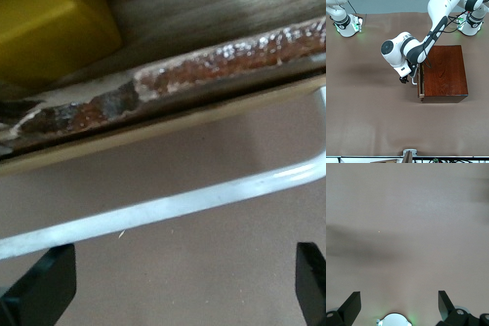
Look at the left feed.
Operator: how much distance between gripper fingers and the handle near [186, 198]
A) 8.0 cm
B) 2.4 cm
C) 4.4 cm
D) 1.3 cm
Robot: C
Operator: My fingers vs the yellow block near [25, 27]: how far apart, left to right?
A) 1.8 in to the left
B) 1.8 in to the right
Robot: A
